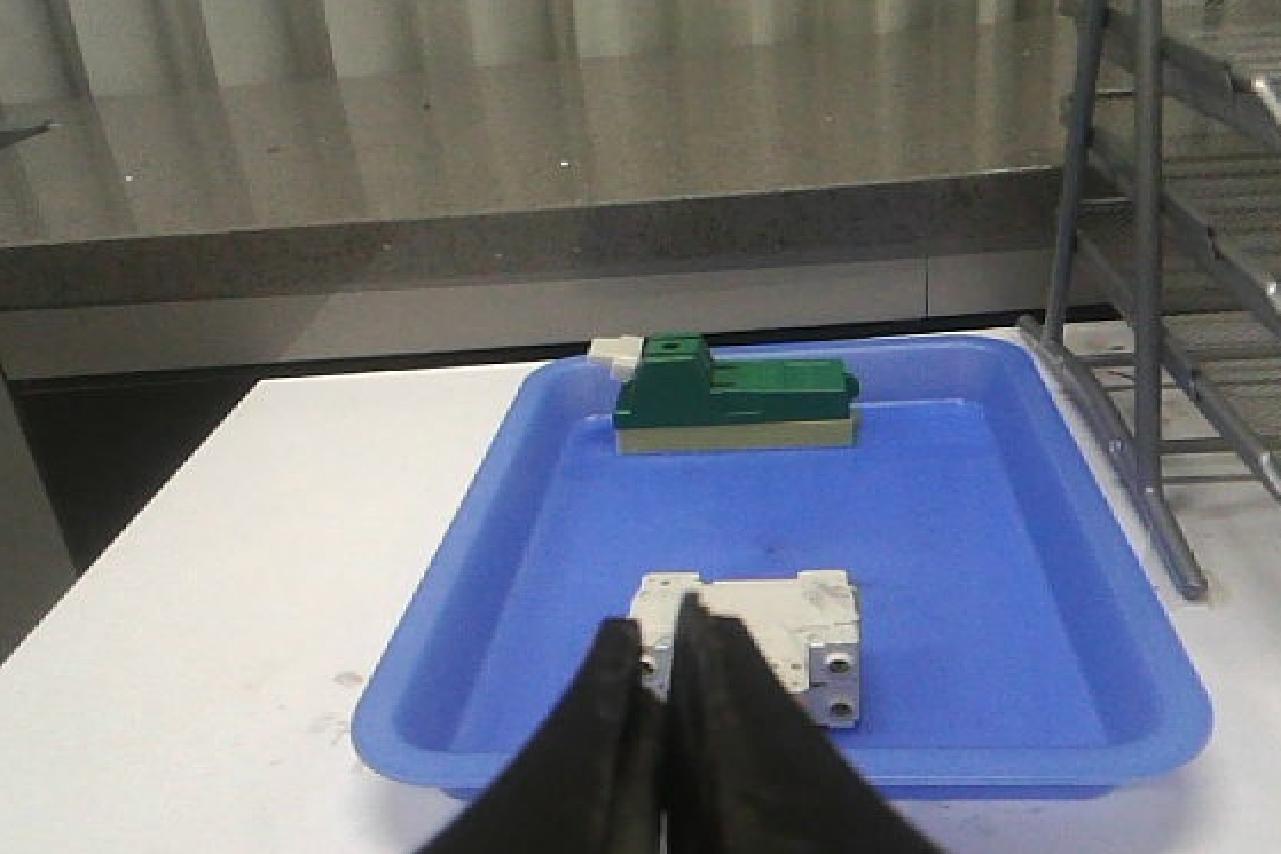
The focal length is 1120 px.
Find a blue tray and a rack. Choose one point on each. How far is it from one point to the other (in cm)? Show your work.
Blue tray: at (1027, 669), depth ≈ 38.8 cm
Rack: at (1261, 291), depth ≈ 36.0 cm
Gap in the image plane ≈ 14.2 cm
Depth gap = 38.8 - 36.0 = 2.8 cm
Distance = √(gap in the image plane² + depth gap²) = √(14.2² + 2.8²) = 14.5 cm
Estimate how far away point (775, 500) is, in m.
0.508
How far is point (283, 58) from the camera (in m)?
1.237
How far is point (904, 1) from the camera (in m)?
1.187
